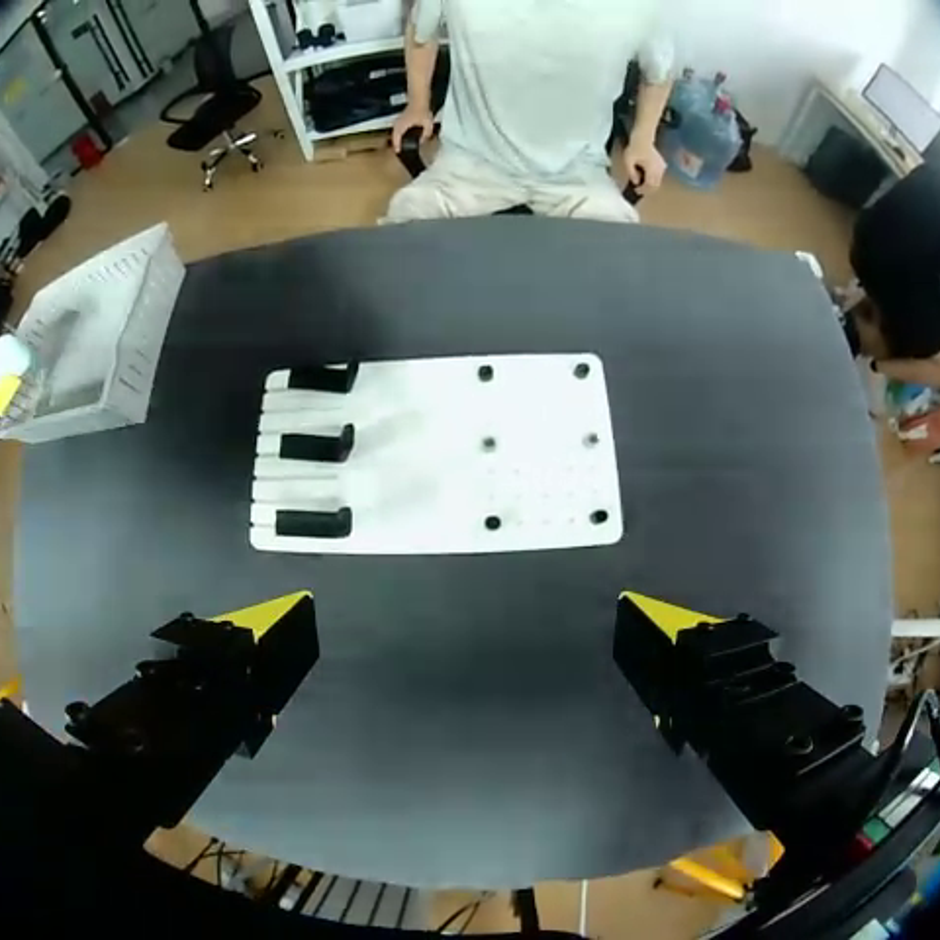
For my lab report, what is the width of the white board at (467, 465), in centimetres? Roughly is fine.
That'd be about 16 centimetres.
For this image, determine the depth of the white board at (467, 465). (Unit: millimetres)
Roughly 317 millimetres.
